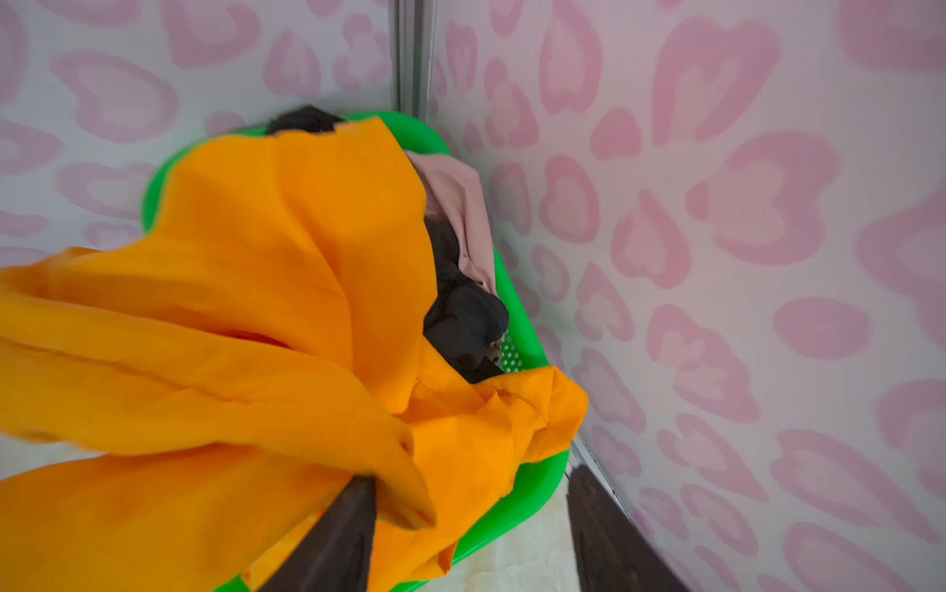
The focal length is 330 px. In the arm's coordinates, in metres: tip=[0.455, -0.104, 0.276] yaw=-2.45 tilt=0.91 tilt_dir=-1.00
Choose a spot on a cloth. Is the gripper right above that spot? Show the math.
Cloth: pixel (261, 255)
Spot straight below the gripper: (436, 472)
Gap right in the picture ~ -0.093 m
Gap up in the picture ~ 0.090 m
Picture right, in the arm's axes = (cos(yaw), sin(yaw)) = (cos(-2.45), sin(-2.45)) = (-0.770, -0.638)
Picture up, in the arm's axes = (-sin(yaw), cos(yaw)) = (0.638, -0.770)
Move = gap right * picture right + gap up * picture up = -0.093 * (-0.770, -0.638) + 0.090 * (0.638, -0.770) = (0.129, -0.010) m
New position = tip + move = (0.455, -0.104) + (0.129, -0.010) = (0.584, -0.114) m
Distance to move = sqrt(0.129**2 + (-0.010)**2) = 0.129 m
Lined up (within 0.02 m)? 0.129 >= 0.02, so no
